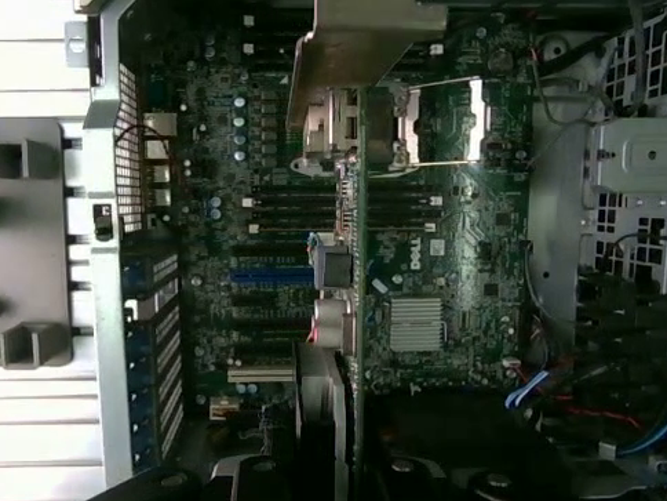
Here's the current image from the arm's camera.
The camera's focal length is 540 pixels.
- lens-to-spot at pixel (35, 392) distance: 45.2 centimeters
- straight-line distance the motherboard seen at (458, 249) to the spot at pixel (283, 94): 18.9 centimeters
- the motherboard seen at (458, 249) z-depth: 45.7 centimeters
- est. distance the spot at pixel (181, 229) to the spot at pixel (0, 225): 15.5 centimeters
